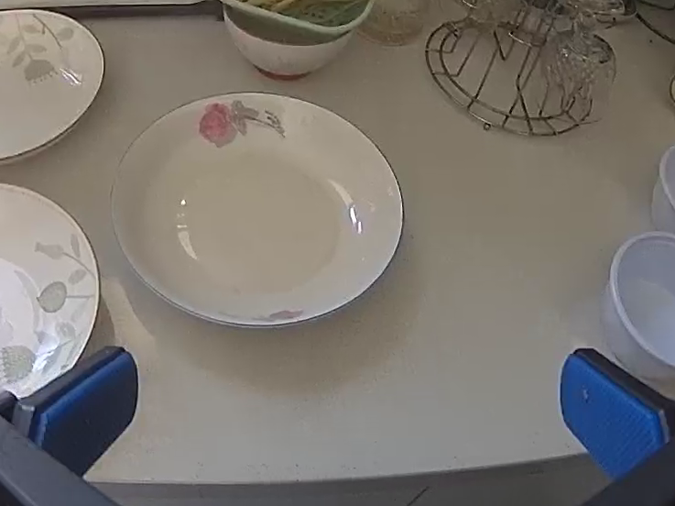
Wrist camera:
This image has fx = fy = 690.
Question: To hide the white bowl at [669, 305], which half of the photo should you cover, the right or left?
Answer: right

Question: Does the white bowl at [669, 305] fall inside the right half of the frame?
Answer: yes

